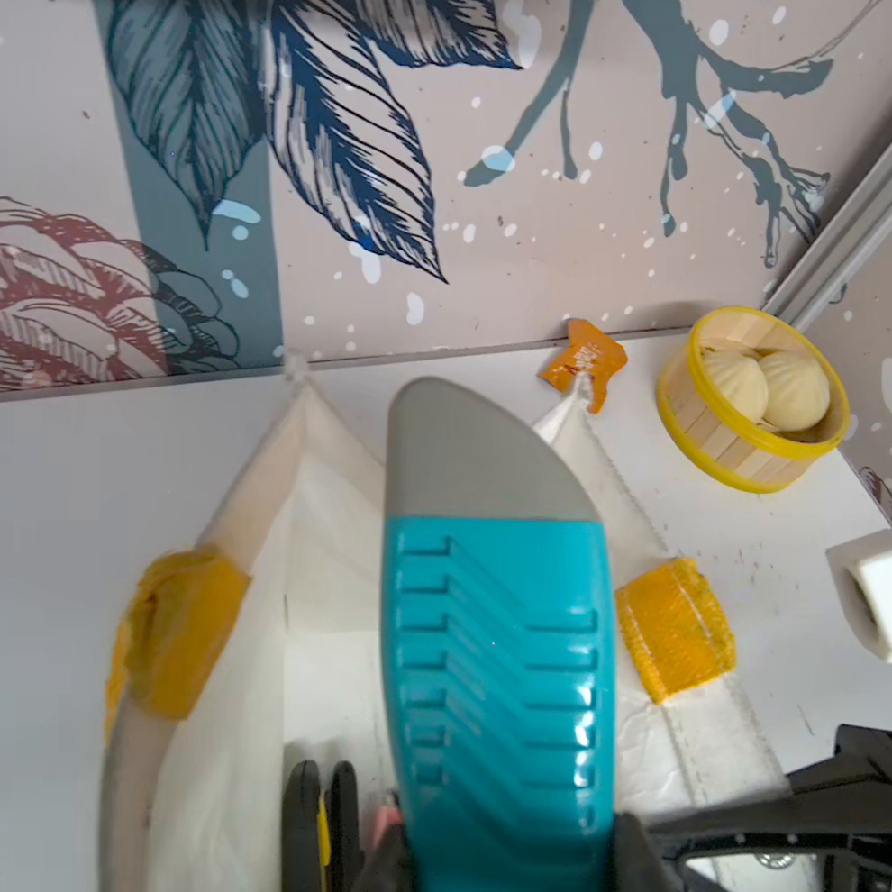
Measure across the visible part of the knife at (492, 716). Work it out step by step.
Real size ≈ 3.0 cm
Opposite edges: (387, 716), (614, 716)
Size in pixels = 614 - 387 = 227 px
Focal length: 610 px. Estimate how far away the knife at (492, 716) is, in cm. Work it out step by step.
Depth = focal length · real size / size in pixels = 610 · 3.0 / 227 = 8.1 cm
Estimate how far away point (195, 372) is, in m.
0.485
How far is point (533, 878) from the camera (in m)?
0.078
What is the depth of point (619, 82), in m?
0.446
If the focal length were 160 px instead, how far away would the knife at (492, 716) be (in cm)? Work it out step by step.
Depth = focal length · real size / size in pixels = 160 · 3.0 / 227 = 2.1 cm
